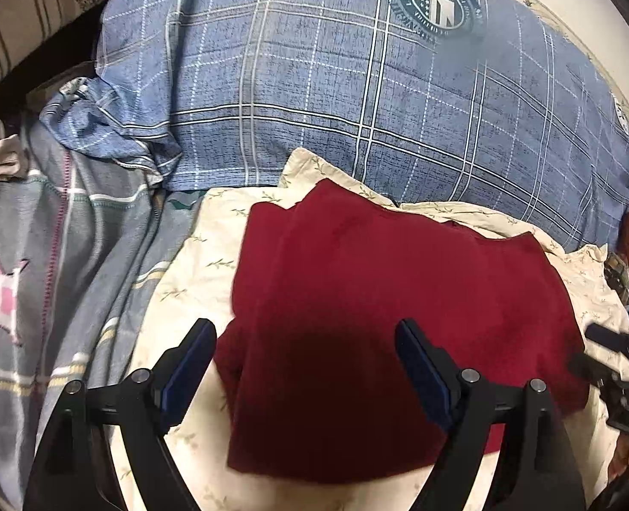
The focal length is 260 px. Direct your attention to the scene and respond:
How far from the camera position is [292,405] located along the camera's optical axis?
123mm

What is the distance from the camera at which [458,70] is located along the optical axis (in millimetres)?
248

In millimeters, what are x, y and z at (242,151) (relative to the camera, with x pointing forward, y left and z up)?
(304, 90, 130)

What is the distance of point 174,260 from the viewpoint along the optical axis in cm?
22.5

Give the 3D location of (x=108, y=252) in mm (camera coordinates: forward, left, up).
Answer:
(218, 217, 2)

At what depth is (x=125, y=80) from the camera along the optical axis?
23.2 cm

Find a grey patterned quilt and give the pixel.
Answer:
(61, 269)

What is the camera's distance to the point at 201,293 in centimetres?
19.5

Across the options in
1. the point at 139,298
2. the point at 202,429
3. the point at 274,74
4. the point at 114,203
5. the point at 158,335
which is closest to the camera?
the point at 202,429

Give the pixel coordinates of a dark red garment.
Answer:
(373, 312)

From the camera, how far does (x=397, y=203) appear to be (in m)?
0.343

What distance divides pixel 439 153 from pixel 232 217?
268 millimetres

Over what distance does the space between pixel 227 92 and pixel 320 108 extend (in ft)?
0.379

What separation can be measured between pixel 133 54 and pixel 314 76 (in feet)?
0.871

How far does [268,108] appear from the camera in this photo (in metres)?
0.271

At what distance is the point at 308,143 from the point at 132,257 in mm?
236

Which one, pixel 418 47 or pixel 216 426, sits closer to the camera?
pixel 216 426

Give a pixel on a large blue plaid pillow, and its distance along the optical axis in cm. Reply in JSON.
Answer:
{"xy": [360, 99], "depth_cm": 27.3}

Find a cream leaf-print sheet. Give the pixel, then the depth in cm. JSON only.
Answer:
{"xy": [189, 269], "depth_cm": 21.6}

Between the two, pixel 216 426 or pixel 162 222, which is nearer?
pixel 216 426

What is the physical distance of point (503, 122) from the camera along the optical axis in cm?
27.0
